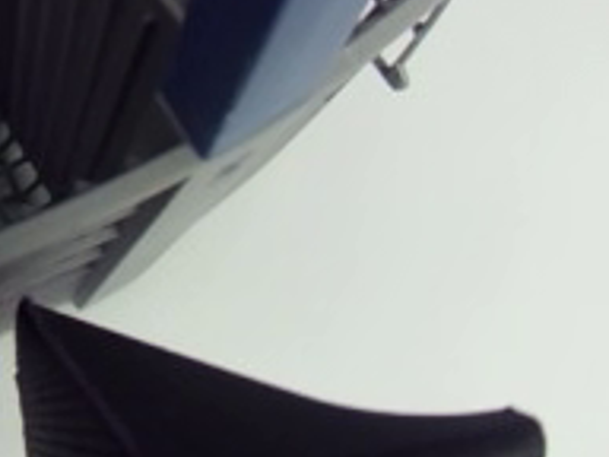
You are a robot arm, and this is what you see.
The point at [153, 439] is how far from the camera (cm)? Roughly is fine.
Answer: Estimated at 5 centimeters.
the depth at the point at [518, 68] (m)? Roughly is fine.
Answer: The point at [518, 68] sits about 0.28 meters away.
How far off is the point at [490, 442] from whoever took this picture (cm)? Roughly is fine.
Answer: It's 5 centimeters away.
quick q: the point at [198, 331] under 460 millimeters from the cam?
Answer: yes
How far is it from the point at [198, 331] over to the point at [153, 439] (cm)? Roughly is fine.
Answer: Estimated: 15 centimeters.
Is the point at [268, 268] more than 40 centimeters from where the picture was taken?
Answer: no
